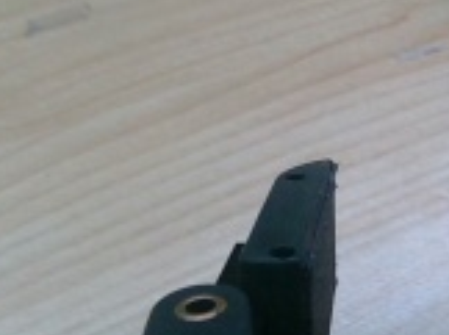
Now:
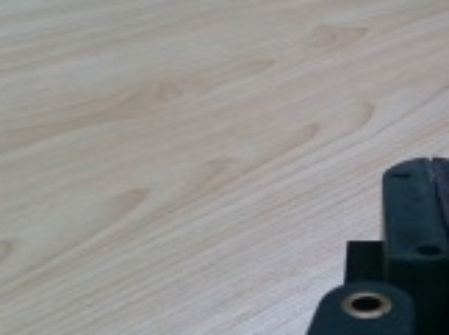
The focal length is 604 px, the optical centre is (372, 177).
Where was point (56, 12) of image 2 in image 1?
out of view
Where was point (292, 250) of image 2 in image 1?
out of view
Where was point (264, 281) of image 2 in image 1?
out of view
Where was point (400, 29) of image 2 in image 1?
out of view
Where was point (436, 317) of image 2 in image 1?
on the gripper
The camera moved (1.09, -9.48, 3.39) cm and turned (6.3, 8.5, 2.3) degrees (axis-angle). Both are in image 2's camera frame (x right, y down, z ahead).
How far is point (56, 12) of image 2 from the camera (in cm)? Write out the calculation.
In image 1: out of view, so can't triangulate
Depth ≈ 32.9 cm
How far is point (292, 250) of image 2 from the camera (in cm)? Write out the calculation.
In image 1: out of view, so can't triangulate
Depth ≈ 22.7 cm
